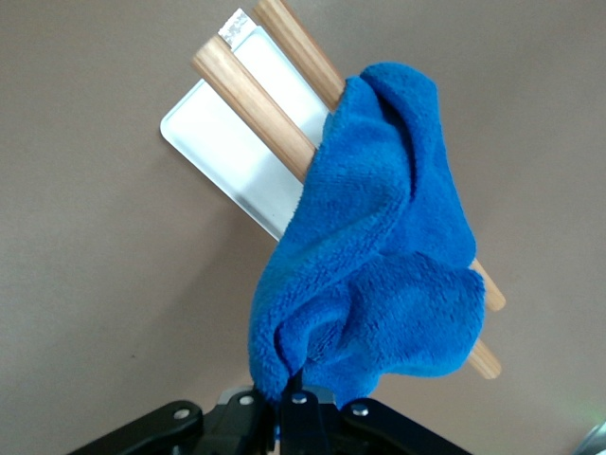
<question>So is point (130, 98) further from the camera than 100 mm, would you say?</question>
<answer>Yes</answer>
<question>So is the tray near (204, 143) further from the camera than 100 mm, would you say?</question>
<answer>Yes</answer>
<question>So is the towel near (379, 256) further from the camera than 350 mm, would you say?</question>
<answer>No</answer>
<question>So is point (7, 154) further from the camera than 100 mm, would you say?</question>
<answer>Yes</answer>
